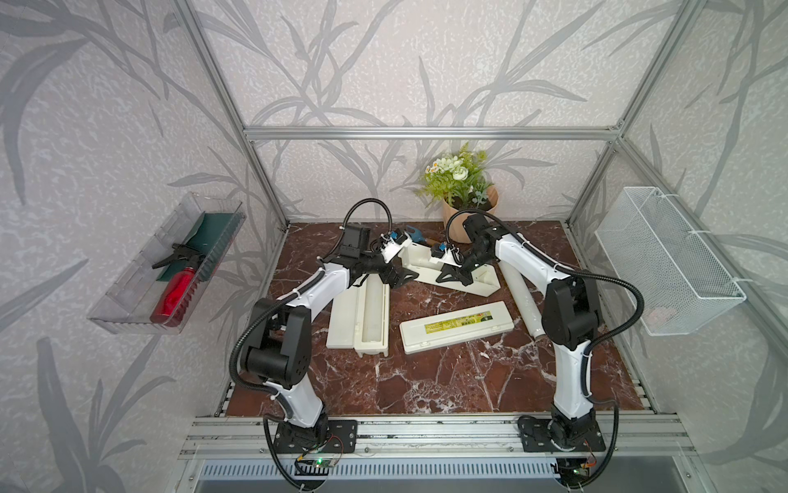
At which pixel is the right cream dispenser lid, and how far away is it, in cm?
(469, 323), 91.4 cm
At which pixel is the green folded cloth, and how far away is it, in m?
(224, 226), 0.714 m
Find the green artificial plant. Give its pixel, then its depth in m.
(462, 178), 0.938 m
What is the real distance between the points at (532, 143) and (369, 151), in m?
0.55
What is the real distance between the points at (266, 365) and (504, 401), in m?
0.61
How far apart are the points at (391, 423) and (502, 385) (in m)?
0.31
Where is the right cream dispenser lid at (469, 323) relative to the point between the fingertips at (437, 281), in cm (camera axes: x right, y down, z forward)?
9.9, 13.1, 1.5
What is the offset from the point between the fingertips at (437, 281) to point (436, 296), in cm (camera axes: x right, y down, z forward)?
0.4, 6.4, 11.4
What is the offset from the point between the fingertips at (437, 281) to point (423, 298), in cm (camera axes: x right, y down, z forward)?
-3.7, 6.9, 11.1
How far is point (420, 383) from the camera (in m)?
0.84
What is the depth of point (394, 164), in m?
1.08
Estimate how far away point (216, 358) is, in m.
0.87
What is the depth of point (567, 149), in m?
1.04
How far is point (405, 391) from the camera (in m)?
0.82
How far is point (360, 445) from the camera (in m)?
0.74
